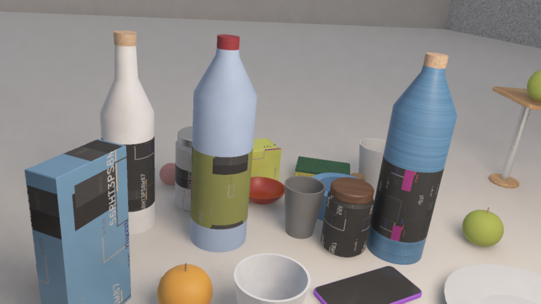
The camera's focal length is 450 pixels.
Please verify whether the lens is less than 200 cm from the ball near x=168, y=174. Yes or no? Yes.
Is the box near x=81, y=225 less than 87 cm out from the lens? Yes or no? Yes.
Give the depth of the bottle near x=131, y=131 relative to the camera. It's 63.8 cm away.
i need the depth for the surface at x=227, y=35 About 60.8 cm from the camera.
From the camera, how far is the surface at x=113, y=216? It's roughly 49.9 cm from the lens.
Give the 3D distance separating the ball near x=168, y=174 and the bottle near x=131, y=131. Roughly 21.3 cm in a straight line.
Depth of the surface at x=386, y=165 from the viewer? Estimated at 66.2 cm.
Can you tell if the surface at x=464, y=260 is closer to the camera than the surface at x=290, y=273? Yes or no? No.
